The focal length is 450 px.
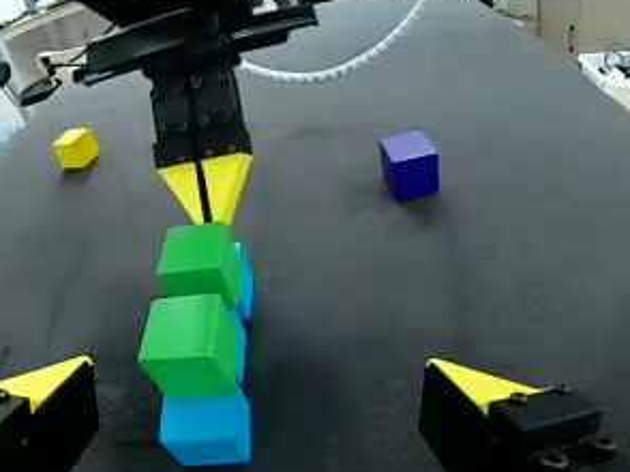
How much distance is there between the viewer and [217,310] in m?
0.172

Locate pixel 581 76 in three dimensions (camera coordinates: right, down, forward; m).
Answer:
(0.274, -0.151, 0.377)

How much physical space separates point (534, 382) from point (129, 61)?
0.250 meters

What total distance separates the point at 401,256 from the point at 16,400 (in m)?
0.218

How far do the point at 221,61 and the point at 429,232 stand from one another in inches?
6.03

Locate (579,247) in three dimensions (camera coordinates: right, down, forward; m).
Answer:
(0.156, 0.010, 0.233)

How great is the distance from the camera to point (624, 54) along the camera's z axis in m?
1.526

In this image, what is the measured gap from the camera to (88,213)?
1.113 ft

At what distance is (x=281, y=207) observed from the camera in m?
0.305

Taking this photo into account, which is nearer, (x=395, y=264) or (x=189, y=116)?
(x=189, y=116)

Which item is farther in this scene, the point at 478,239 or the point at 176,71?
the point at 478,239

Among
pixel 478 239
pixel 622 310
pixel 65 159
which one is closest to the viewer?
pixel 622 310

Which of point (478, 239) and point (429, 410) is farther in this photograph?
point (478, 239)

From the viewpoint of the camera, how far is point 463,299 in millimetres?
225

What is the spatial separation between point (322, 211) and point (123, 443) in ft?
0.608

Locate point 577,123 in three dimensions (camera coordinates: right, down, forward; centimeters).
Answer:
(22.2, -8.7, 32.2)

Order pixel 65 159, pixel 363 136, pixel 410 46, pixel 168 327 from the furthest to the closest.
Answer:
pixel 410 46, pixel 65 159, pixel 363 136, pixel 168 327

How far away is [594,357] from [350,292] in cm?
13.4

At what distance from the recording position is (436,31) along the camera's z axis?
1.667 ft

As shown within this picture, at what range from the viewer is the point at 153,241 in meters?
0.300

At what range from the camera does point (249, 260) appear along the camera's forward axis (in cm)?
27.1

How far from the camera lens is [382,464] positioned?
171 mm

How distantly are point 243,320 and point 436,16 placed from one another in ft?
1.685
